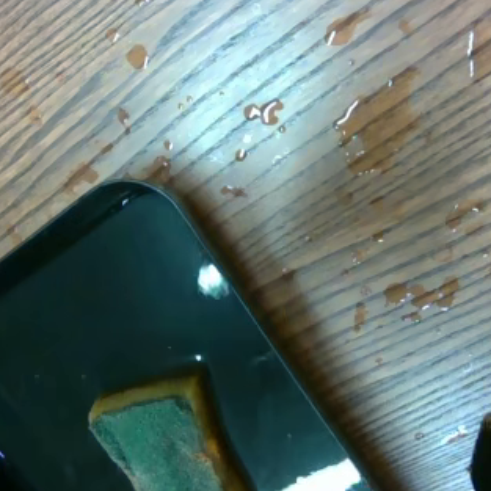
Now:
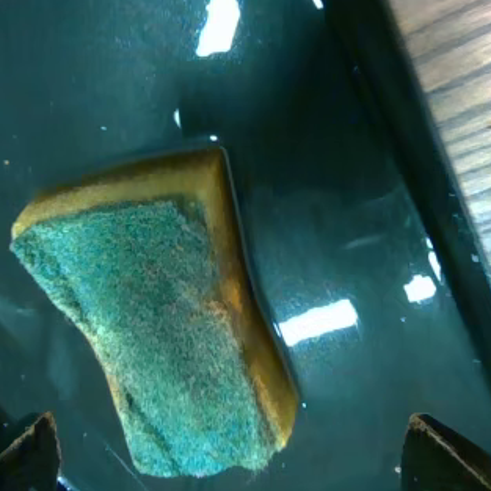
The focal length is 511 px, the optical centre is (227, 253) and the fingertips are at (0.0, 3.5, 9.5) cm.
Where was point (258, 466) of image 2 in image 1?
out of view
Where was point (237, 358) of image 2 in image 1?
[219, 487]
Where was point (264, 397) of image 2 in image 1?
out of view
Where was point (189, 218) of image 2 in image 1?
[182, 408]
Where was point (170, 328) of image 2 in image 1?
[176, 470]
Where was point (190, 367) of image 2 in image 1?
out of view
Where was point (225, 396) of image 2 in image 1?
out of view
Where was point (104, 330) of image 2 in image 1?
[139, 473]
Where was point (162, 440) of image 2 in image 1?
out of view
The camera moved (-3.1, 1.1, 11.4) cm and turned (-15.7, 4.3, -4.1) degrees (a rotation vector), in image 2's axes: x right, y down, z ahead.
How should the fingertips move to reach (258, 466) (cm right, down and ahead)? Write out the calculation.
Same point in image 1: out of view, so can't triangulate
Estimated depth ~ 16.0 cm
Right of the camera = (x - centre x) * depth / focal length = (258 - 227) * 16.0 / 511 = 1.0 cm
Down from the camera = (y - centre y) * depth / focal length = (466 - 253) * 16.0 / 511 = 6.7 cm
Offset = (right, down, depth) - fingertips = (1.0, 6.7, 16.0) - (0.0, 3.5, 9.5) = (1.0, 3.2, 6.5) cm
Between the fingers? no
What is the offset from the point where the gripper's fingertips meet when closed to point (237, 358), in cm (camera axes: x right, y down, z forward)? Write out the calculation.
Same point in image 1: (219, 487)
Lens distortion: small
Corrected for the turn = (219, 487) rotated by (15.7, -4.3, 4.1) degrees = (172, 331)
Shift in x = 172 - 237 = -65 px
Pixels from centre = 172 - 227 = -55 px
Depth = (focal length * move right - pixels from centre * move ahead) / shift = (511 * (-3.1) - (-55) * 11.4) / (-65) = (-1584.1 - (-627)) / (-65) = -957.1 / (-65) = 14.7 cm
Right of the camera = (x - centre x) * depth / focal length = (237 - 227) * 14.7 / 511 = 0.3 cm
Down from the camera = (y - centre y) * depth / focal length = (358 - 253) * 14.7 / 511 = 3.0 cm
Offset = (right, down, depth) - fingertips = (0.3, 3.0, 14.7) - (0.0, 3.5, 9.5) = (0.3, -0.5, 5.2) cm
Between the fingers? no
